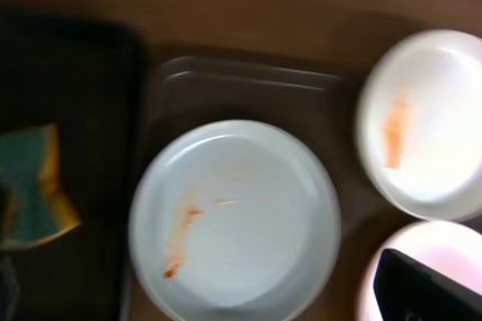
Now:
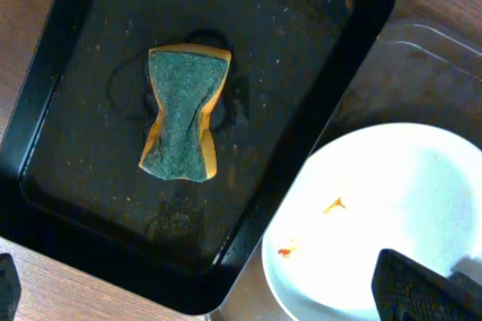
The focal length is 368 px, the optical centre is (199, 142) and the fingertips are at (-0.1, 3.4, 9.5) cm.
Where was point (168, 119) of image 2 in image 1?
[15, 192]
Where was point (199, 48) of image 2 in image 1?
[20, 129]
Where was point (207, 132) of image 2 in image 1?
[58, 193]
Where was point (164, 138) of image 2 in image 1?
[19, 210]
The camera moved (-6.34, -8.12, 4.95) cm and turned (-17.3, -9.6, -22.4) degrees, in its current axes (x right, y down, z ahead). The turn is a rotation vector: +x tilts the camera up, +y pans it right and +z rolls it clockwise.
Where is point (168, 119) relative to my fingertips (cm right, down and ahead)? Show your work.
Same point in image 1: (15, 192)
Lens distortion: small
Corrected for the turn = (15, 192) rotated by (17.3, 9.6, 22.4) degrees = (98, 23)
Parallax in y = 23 - 119 = -96 px
Pixels from centre = 23 - 142 = -119 px
Depth = (focal length * move down - pixels from centre * move ahead) / parallax = (368 * (-8.12) - (-119) * 4.95) / (-96) = (-2988.16 - (-589.05)) / (-96) = -2399.11 / (-96) = 25.0 cm
Right of the camera = (x - centre x) * depth / focal length = (168 - 199) * 25.0 / 368 = -2.1 cm
Down from the camera = (y - centre y) * depth / focal length = (119 - 142) * 25.0 / 368 = -1.6 cm
From the fingertips = (right, down, depth) - fingertips = (-2.1, -1.6, 25.0) - (-0.1, 3.4, 9.5) = (-2.0, -5.0, 15.5) cm
Between the fingers? no
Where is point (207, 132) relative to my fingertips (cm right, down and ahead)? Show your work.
Same point in image 1: (58, 193)
Lens distortion: small
Corrected for the turn = (58, 193) rotated by (17.3, 9.6, 22.4) degrees = (134, 39)
Parallax in y = 39 - 132 = -93 px
Pixels from centre = 39 - 142 = -103 px
Depth = (focal length * move down - pixels from centre * move ahead) / parallax = (368 * (-8.12) - (-103) * 4.95) / (-93) = (-2988.16 - (-509.85)) / (-93) = -2478.31 / (-93) = 26.6 cm
Right of the camera = (x - centre x) * depth / focal length = (207 - 199) * 26.6 / 368 = 0.6 cm
Down from the camera = (y - centre y) * depth / focal length = (132 - 142) * 26.6 / 368 = -0.7 cm
From the fingertips = (right, down, depth) - fingertips = (0.6, -0.7, 26.6) - (-0.1, 3.4, 9.5) = (0.7, -4.1, 17.1) cm
Between the fingers? no
